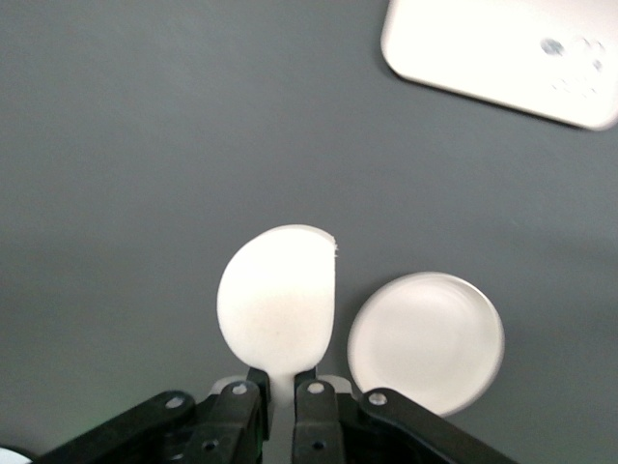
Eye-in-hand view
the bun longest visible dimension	2.8 inches
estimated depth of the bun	5.8 inches
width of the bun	1.9 inches
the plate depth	19.7 inches
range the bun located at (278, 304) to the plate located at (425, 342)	15.9 inches
